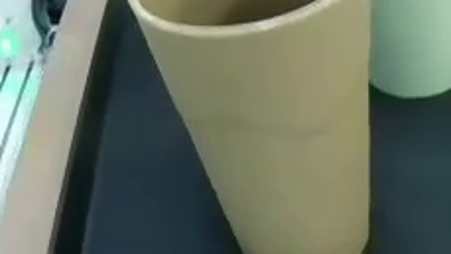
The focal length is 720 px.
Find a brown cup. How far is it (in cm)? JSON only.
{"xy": [249, 2], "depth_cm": 29.4}
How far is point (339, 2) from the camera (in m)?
0.223
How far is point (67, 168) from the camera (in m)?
0.398
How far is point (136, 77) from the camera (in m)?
0.470
